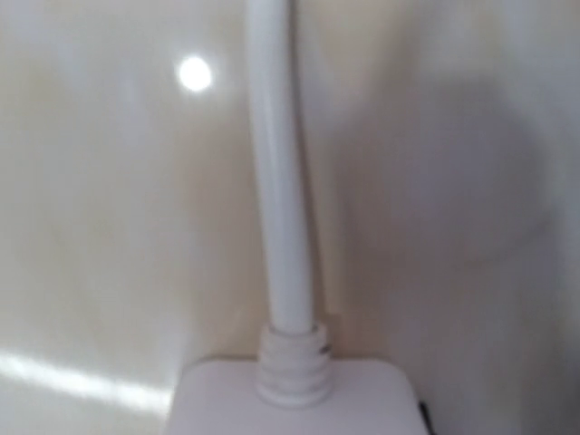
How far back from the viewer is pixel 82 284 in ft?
0.29

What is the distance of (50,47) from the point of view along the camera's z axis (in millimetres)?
81

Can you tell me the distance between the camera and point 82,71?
0.08 m

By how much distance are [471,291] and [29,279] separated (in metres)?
0.09

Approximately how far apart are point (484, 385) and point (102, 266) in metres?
0.08

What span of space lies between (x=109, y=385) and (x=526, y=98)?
10.3cm

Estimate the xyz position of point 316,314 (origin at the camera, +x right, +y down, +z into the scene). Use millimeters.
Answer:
(6, 19, 88)

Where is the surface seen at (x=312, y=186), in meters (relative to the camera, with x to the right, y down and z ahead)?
(0.005, -0.006, 0.082)

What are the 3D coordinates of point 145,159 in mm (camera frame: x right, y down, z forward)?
(-26, -11, 84)

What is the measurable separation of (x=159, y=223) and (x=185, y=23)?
38mm

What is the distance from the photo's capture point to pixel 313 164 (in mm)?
82

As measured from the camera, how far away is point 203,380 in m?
0.09

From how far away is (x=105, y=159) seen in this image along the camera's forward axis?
3.34 inches

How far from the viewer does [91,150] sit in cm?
8.5

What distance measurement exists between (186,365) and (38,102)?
0.06m

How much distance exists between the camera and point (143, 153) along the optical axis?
8.4 cm

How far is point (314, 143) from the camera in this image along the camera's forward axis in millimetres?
81

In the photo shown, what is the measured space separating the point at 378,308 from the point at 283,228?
26mm
